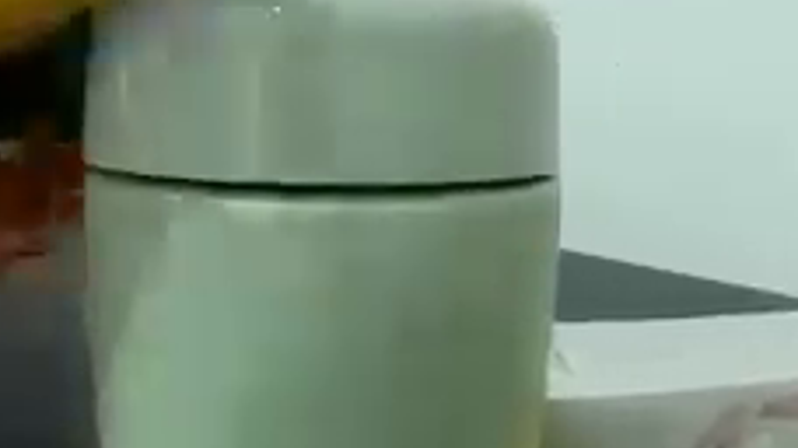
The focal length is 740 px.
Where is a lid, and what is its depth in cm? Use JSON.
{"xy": [239, 78], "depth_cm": 6.6}
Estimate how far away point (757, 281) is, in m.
0.535
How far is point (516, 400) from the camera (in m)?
0.080
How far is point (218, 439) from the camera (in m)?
0.072
